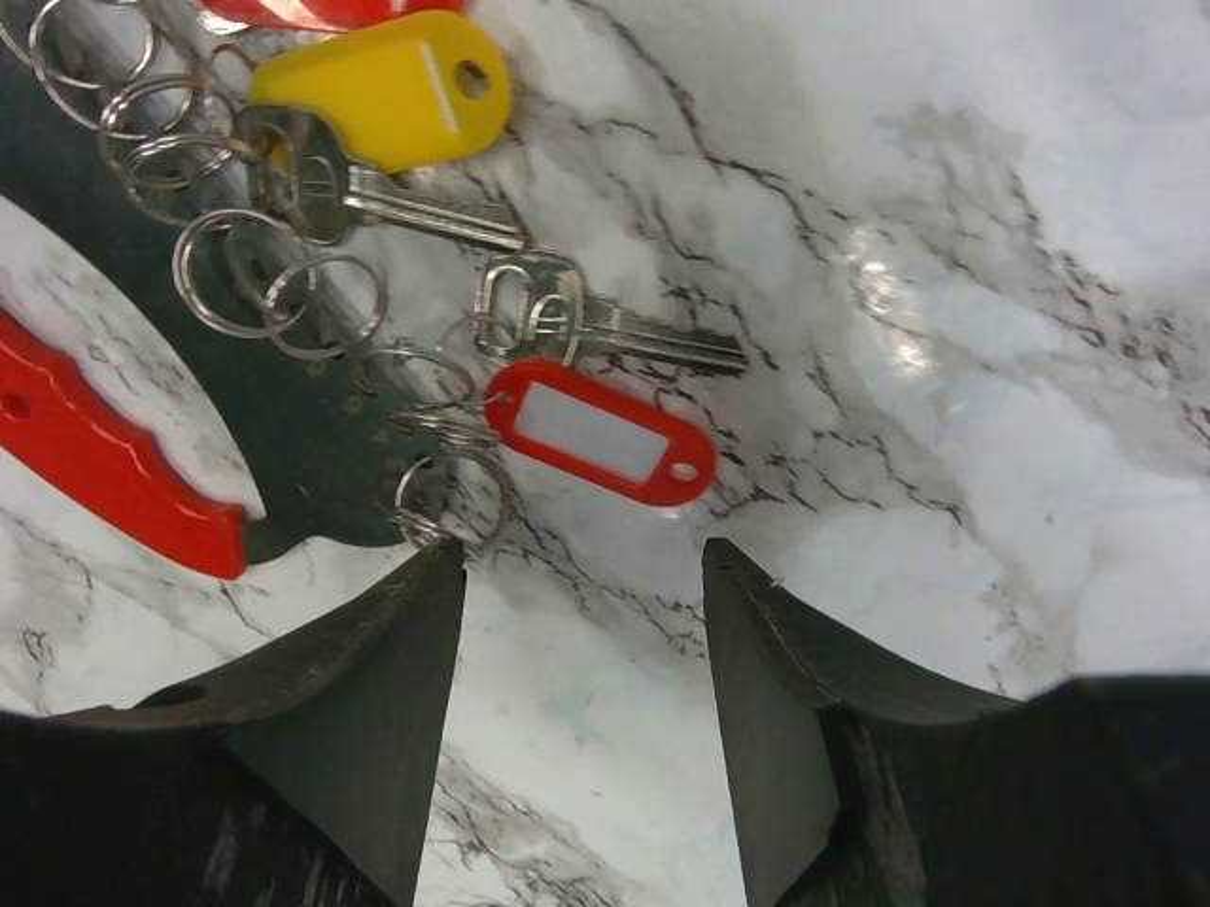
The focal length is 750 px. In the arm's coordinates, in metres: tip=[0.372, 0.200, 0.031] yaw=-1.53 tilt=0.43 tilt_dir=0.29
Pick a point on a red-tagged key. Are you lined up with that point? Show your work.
Red-tagged key: pixel (602, 431)
Going straight down, the gripper lands at: (590, 515)
Offset right in the image ≈ 0.003 m
Offset up in the image ≈ 0.021 m
Image right, in the arm's axes = (cos(yaw), sin(yaw)) = (cos(-1.53), sin(-1.53)) = (0.041, -0.999)
Image up, in the arm's axes = (-sin(yaw), cos(yaw)) = (0.999, 0.041)
Move = offset right × image right + offset up × image up = 0.003 × (0.041, -0.999) + 0.021 × (0.999, 0.041) = (0.021, -0.002) m
New position = tip + move = (0.372, 0.200) + (0.021, -0.002) = (0.393, 0.198) m
Distance to move = √(0.021² + (-0.002)²) = 0.021 m
Lined up (within 0.02 m)? 0.021 ≥ 0.02, so no
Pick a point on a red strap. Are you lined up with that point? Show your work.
Red strap: pixel (97, 454)
Going straight down, the gripper lands at: (590, 515)
Offset right in the image ≈ -0.115 m
Offset up in the image ≈ 0.012 m
Image right, in the arm's axes = (cos(yaw), sin(yaw)) = (cos(-1.53), sin(-1.53)) = (0.041, -0.999)
Image up, in the arm's axes = (-sin(yaw), cos(yaw)) = (0.999, 0.041)
Move = offset right × image right + offset up × image up = -0.115 × (0.041, -0.999) + 0.012 × (0.999, 0.041) = (0.007, 0.115) m
New position = tip + move = (0.372, 0.200) + (0.007, 0.115) = (0.379, 0.315) m
Distance to move = √(0.007² + 0.115²) = 0.115 m
Lined up (within 0.02 m)? 0.115 ≥ 0.02, so no
